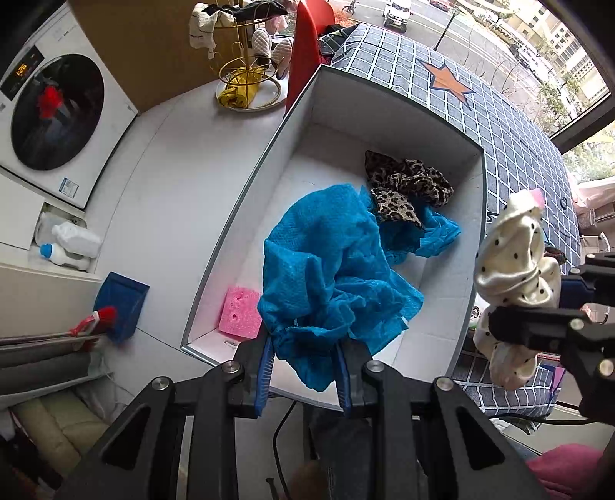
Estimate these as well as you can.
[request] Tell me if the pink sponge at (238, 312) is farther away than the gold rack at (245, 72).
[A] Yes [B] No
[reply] B
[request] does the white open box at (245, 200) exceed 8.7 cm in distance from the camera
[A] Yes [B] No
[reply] A
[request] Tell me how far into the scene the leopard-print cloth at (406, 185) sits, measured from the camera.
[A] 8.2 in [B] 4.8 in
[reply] A
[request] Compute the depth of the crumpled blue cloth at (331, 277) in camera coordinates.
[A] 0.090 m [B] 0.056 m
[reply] A
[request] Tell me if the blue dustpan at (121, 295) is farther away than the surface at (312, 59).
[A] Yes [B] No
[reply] A
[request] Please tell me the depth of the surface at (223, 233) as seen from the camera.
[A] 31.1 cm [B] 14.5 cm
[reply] B
